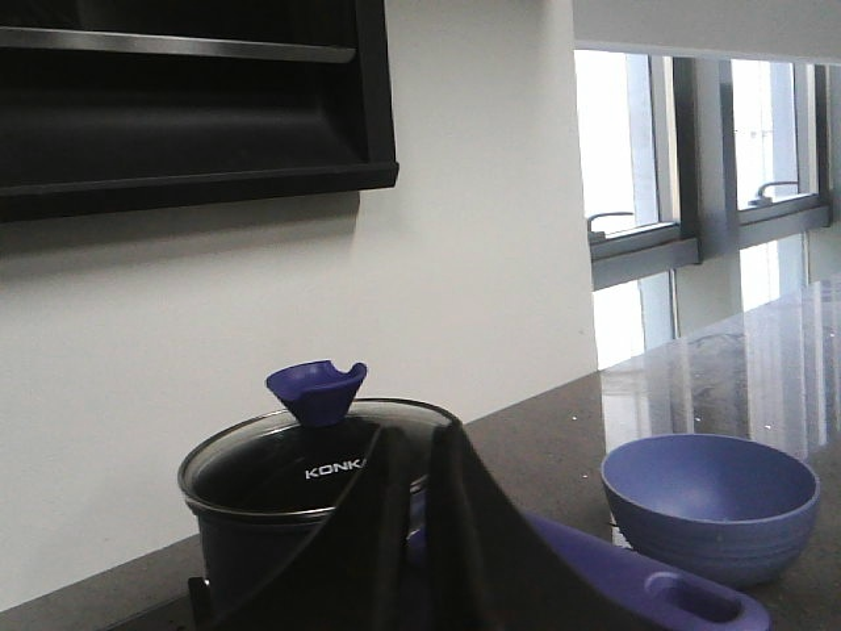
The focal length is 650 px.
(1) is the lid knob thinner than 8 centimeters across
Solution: yep
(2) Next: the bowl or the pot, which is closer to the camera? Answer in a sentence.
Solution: The pot is closer to the camera.
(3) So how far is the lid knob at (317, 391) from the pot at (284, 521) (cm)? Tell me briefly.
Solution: Best guess: 8.2 centimeters.
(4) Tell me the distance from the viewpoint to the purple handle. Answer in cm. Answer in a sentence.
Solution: It's 21.2 centimeters away.
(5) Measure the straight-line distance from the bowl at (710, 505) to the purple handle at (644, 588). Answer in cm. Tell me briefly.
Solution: About 35.6 centimeters, straight-line.
